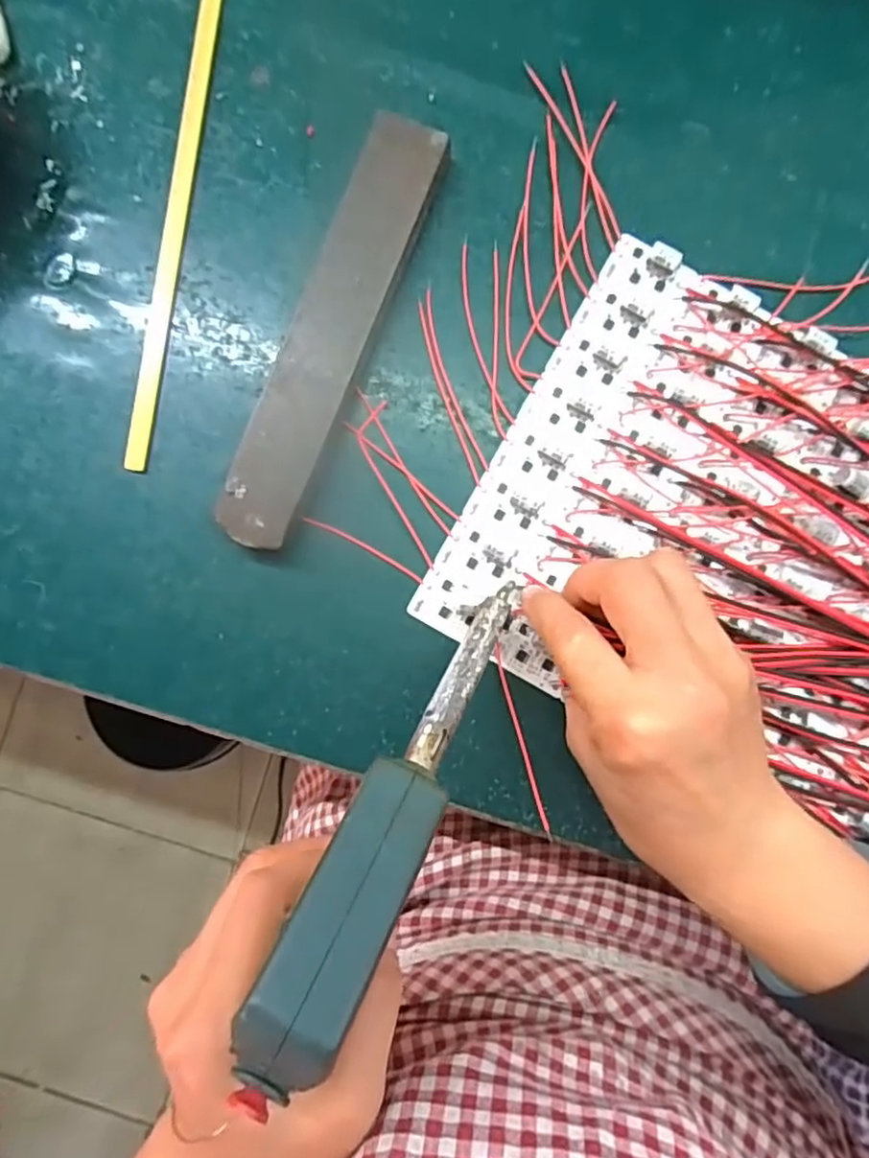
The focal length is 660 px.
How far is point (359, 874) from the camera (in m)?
0.21
